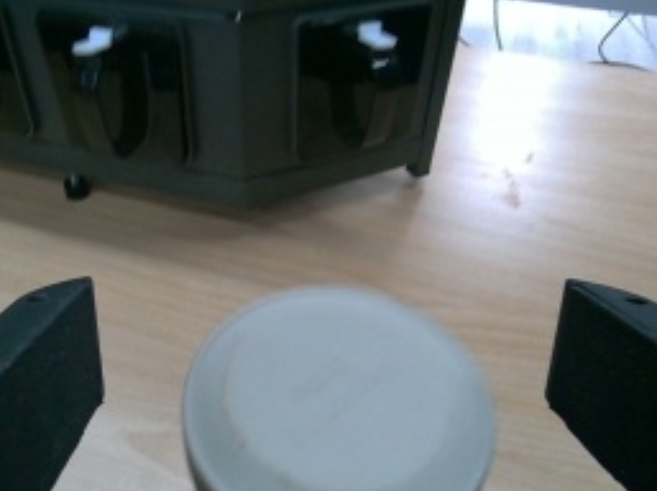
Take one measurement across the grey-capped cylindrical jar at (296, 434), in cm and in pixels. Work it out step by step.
Physical size: about 4.8 cm
Edges: (182, 434), (494, 434)
Size in pixels = 494 - 182 = 312 px
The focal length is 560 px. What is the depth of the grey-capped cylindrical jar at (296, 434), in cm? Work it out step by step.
Distance = focal length * physical size / size in pixels = 560 * 4.8 / 312 = 8.6 cm
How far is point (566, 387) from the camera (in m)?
0.10
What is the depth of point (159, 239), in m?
0.32
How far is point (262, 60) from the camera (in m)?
0.25
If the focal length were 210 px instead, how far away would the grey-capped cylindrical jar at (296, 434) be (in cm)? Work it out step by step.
Distance = focal length * physical size / size in pixels = 210 * 4.8 / 312 = 3.2 cm
